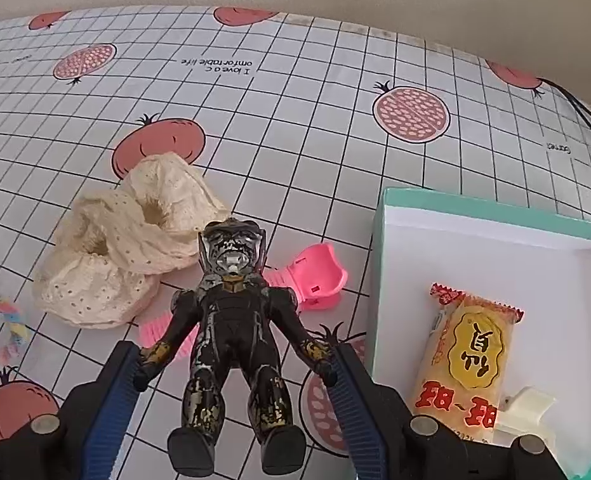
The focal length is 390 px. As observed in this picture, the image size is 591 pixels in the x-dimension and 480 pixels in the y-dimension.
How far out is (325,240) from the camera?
0.238m

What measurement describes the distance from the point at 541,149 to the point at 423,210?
16.5cm

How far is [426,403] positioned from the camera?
15.5cm

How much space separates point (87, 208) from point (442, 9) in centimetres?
41.8

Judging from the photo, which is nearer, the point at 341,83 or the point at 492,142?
the point at 492,142

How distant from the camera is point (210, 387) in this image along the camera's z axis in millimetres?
103

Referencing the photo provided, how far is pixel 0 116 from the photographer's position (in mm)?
300

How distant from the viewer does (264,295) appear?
0.423 ft

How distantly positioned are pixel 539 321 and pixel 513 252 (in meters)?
0.049

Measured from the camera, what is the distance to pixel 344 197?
254 mm

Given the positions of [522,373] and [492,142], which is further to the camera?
[492,142]

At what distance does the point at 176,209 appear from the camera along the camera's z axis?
0.701ft

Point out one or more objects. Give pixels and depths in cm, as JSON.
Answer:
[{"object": "yellow snack packet", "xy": [471, 364], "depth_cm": 16.5}, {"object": "cream clip", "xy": [532, 408], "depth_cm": 16.0}]

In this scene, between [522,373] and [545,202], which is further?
[545,202]

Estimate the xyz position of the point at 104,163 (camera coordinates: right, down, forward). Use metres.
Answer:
(-0.142, -0.059, 0.266)

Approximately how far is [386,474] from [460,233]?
0.197 meters

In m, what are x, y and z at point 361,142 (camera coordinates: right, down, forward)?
(0.050, -0.070, 0.278)

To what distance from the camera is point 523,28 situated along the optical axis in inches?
13.67
